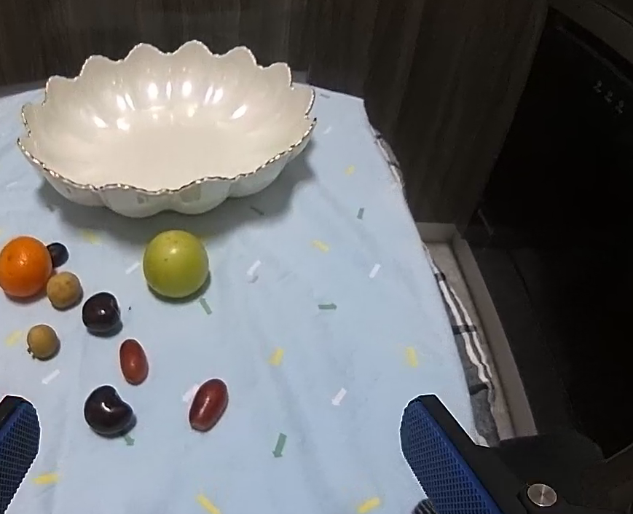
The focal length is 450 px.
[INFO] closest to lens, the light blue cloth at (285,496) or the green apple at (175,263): The light blue cloth.
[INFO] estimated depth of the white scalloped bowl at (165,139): 44.7 cm.
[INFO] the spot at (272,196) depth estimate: 40.9 cm.
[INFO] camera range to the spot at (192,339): 29.7 cm.
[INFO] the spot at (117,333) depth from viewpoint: 28.9 cm.
